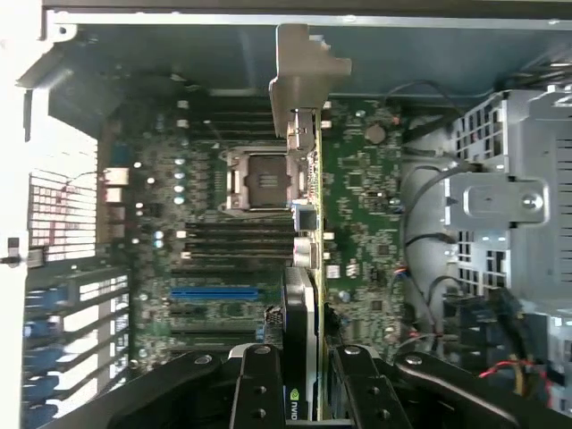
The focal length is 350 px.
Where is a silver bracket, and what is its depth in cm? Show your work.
Position in the image: (483, 201)
Opposite edges: (447, 201), (546, 201)
Size in the image = 546 - 447 = 99 px
True size: about 8.6 cm
Depth = focal length * true size / size in the image = 350 * 8.6 / 99 = 30.4 cm
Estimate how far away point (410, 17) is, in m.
0.232
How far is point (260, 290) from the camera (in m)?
0.366
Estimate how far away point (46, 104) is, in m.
0.240
